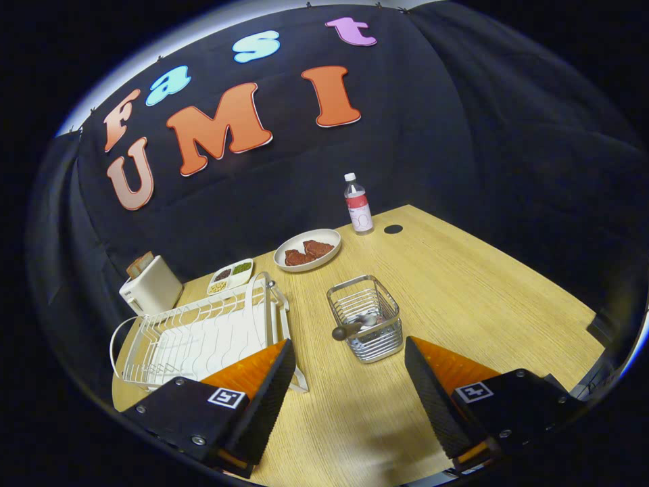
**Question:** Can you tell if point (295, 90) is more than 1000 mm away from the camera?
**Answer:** nope

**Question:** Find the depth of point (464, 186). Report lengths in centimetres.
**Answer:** about 72.5 cm

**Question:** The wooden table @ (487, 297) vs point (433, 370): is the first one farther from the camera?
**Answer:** yep

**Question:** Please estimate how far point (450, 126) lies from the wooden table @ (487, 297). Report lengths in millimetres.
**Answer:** about 716 mm

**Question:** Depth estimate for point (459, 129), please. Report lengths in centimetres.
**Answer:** about 61.0 cm

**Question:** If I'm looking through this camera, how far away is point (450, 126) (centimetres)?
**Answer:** about 60.7 cm

